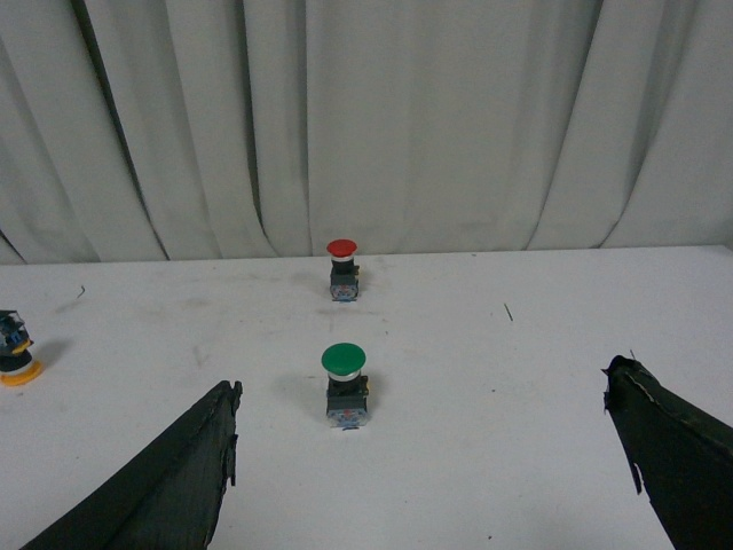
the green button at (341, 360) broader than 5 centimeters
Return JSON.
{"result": false}
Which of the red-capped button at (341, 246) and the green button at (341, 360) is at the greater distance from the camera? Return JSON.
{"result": "red-capped button"}
